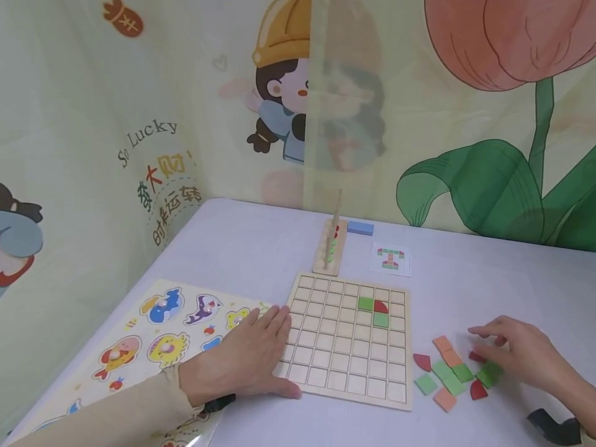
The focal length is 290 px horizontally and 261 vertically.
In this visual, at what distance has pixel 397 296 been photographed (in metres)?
0.532

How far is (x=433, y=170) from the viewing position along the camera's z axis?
0.580m

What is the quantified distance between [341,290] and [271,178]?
330mm

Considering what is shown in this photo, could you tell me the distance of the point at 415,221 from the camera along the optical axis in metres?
0.680

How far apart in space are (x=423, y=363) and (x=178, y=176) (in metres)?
0.711

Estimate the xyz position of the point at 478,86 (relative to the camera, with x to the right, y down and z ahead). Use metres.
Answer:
(0.293, -0.249, 0.444)

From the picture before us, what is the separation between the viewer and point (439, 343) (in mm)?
461

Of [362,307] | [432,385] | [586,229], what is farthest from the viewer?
[586,229]

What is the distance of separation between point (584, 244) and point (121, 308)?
96.5cm

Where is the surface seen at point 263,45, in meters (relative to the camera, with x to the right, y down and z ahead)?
(-0.056, -0.328, 0.497)

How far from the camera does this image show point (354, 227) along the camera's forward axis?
66.7 centimetres

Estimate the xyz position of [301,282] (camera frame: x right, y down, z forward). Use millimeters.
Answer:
(7, 125, 564)

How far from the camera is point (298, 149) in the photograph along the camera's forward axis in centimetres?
62.4

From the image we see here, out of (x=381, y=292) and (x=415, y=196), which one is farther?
(x=415, y=196)

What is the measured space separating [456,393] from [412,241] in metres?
0.341

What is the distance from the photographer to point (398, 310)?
20.04 inches

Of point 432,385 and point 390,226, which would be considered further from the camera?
point 390,226

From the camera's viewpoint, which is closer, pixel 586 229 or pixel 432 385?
pixel 432 385

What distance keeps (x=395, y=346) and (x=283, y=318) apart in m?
0.189

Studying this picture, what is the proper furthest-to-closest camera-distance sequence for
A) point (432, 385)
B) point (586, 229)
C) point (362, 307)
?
point (586, 229) → point (362, 307) → point (432, 385)

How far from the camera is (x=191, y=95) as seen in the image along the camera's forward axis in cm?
57.6

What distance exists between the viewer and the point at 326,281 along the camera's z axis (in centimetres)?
56.2

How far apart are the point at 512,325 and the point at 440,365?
0.420 feet
